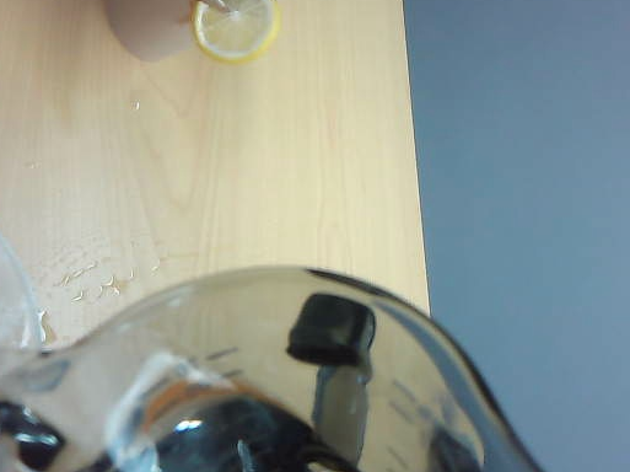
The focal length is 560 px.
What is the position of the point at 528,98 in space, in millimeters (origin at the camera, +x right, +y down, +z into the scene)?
(253, -162, 648)

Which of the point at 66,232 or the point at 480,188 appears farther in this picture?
the point at 480,188

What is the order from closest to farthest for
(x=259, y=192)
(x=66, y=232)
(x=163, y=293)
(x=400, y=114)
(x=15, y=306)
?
(x=15, y=306), (x=66, y=232), (x=163, y=293), (x=259, y=192), (x=400, y=114)

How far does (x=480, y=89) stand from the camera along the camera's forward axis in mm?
690

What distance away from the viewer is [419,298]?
2.149 feet

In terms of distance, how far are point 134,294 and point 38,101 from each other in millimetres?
124

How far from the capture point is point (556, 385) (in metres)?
0.570

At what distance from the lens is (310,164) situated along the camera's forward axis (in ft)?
1.736

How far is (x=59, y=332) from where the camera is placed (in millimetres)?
310

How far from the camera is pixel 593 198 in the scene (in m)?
0.581

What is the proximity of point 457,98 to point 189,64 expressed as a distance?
398 mm

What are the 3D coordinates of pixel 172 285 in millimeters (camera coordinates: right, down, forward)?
(-93, 33, 373)

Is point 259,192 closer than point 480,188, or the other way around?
point 259,192

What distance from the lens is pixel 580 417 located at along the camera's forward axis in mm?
551

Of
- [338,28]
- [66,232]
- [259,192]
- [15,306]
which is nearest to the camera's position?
[15,306]

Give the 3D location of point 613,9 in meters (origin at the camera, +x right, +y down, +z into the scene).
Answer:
(0.333, -0.253, 0.606)

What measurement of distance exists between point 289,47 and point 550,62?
318mm

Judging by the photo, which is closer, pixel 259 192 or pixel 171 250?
pixel 171 250

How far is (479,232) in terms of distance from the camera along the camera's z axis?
2.149 ft

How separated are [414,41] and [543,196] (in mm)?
299

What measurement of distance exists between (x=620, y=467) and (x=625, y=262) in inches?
7.73

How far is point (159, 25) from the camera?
0.355 meters

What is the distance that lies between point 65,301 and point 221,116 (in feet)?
0.636
